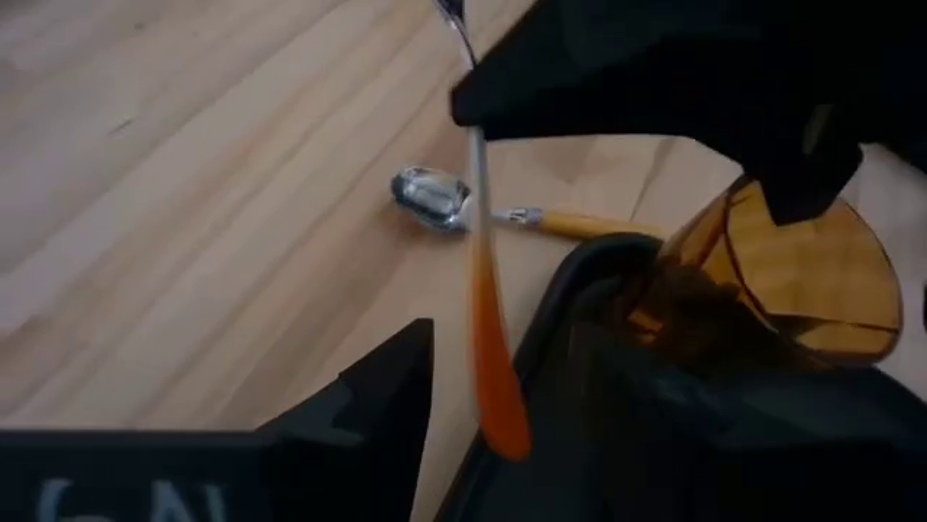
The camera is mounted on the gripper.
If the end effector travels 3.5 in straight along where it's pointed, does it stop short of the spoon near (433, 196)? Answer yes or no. Yes
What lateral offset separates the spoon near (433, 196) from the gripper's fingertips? My estimate is 0.029 m left.
